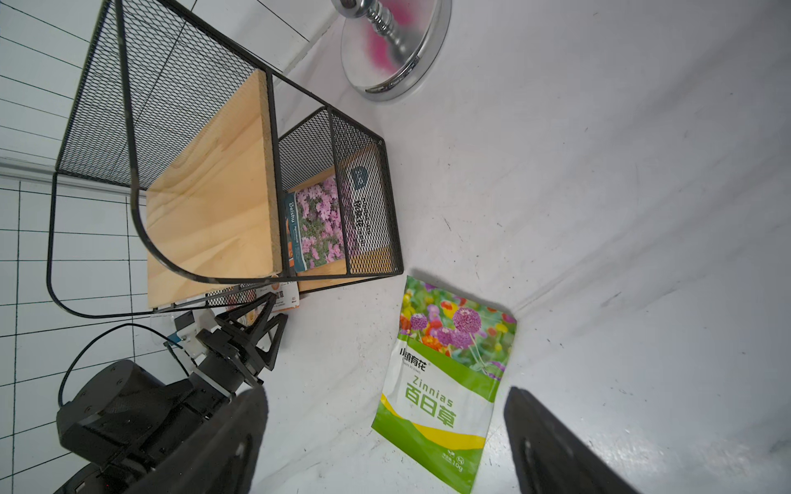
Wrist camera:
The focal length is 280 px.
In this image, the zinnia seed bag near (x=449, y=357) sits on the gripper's right.
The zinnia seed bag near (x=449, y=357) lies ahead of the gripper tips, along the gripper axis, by 145 millimeters.
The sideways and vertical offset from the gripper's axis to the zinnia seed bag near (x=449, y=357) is 62 millimeters to the right and 133 millimeters down.
